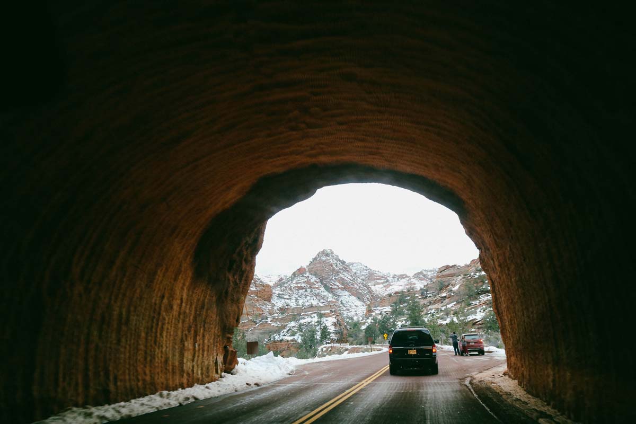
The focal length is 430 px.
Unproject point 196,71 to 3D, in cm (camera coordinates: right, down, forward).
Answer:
(-185, -214, 648)

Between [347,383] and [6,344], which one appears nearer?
[6,344]

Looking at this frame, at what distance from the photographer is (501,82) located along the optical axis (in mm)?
6059

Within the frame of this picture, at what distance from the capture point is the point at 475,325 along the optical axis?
202 feet

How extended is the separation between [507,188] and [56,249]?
861 centimetres

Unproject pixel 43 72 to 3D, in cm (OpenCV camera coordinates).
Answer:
(-341, -173, 528)

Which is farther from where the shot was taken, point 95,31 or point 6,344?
point 6,344

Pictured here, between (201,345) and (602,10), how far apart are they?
42.5ft

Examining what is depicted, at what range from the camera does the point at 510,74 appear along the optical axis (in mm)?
5770

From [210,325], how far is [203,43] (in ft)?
34.5

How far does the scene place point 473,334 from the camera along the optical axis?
1204 inches

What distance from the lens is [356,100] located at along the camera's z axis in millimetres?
8180

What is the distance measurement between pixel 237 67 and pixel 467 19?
3406 millimetres

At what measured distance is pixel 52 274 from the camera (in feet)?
25.4

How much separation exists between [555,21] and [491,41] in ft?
2.95

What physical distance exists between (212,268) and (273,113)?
7.16 m

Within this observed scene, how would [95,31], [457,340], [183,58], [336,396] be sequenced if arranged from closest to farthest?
1. [95,31]
2. [183,58]
3. [336,396]
4. [457,340]

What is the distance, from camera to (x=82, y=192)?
7.60m

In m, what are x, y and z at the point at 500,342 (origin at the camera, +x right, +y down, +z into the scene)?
(18.08, 12.93, 42.16)

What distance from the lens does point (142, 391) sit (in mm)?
10219

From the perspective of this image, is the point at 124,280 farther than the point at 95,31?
Yes

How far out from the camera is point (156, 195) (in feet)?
31.0

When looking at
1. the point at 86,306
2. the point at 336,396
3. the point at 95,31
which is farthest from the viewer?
the point at 336,396
